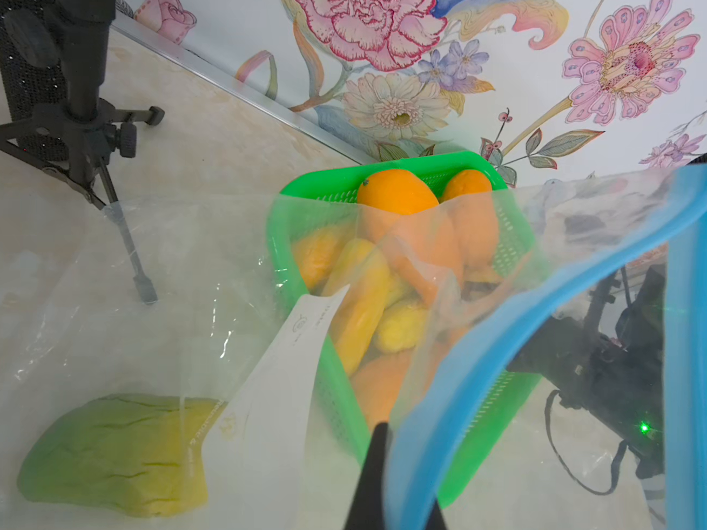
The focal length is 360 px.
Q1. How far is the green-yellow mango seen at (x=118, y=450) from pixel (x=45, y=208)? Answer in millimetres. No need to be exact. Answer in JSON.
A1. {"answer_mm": 171}

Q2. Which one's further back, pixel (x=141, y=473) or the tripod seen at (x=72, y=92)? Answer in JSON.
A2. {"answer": "pixel (x=141, y=473)"}

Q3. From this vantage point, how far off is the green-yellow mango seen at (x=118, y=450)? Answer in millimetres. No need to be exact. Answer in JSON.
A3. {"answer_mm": 262}

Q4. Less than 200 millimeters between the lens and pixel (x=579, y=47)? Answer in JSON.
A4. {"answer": false}

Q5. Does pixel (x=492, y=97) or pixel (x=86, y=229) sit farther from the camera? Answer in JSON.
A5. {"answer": "pixel (x=492, y=97)"}

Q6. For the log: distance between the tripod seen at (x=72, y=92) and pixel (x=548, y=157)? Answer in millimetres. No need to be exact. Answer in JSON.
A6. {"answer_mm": 533}

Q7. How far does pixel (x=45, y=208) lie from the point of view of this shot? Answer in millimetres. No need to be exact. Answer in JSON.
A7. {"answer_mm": 293}

